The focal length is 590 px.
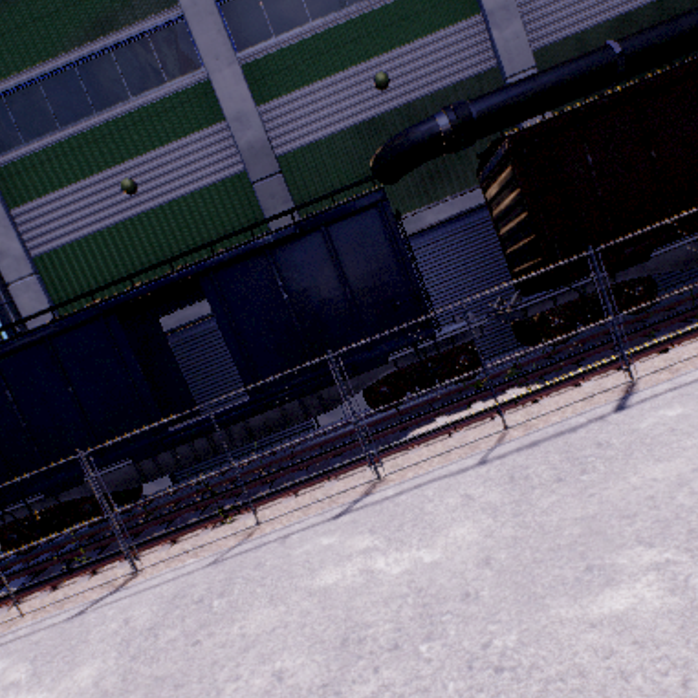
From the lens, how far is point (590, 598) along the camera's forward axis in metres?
4.25

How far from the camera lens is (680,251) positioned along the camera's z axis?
534 inches

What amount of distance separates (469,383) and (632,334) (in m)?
3.67

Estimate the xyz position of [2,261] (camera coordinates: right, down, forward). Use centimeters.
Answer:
(-1034, -246, 1850)

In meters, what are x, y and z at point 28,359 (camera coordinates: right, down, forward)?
(-7.22, 0.35, 13.56)

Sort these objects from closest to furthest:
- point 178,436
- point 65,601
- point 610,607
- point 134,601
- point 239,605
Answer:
point 610,607 → point 239,605 → point 134,601 → point 65,601 → point 178,436

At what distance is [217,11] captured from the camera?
18.4 metres

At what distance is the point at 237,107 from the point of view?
1841cm

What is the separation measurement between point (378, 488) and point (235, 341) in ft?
20.1

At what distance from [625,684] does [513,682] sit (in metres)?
0.72

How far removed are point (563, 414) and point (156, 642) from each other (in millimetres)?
6381

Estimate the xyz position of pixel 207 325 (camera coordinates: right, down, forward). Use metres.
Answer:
(-4.41, -0.61, 18.91)

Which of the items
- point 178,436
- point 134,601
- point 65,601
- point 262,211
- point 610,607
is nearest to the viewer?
point 610,607

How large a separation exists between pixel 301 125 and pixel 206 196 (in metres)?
3.52

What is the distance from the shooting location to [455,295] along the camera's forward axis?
18815 mm

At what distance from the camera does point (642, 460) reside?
6576 mm

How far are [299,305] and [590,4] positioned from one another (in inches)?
513

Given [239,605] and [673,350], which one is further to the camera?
[673,350]

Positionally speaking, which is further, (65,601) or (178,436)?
(178,436)

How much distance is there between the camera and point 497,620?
4434mm

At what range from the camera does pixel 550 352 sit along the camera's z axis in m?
13.8

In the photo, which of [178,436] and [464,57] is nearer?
[178,436]

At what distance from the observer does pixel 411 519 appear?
7.09 metres
